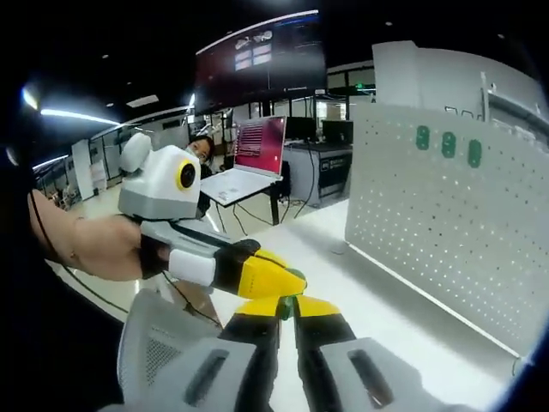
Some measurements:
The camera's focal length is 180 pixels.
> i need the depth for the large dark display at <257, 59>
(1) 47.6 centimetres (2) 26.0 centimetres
(1)
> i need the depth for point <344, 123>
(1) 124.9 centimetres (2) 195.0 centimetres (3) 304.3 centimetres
(3)
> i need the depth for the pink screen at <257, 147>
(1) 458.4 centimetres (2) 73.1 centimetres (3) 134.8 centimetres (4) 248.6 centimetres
(2)
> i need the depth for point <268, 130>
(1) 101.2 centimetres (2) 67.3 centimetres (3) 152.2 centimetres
(2)
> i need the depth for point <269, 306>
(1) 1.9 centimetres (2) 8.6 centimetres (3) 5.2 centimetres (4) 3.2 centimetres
(2)
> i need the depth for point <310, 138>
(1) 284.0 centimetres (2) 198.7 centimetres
(1)
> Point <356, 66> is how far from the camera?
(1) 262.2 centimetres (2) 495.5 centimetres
(1)
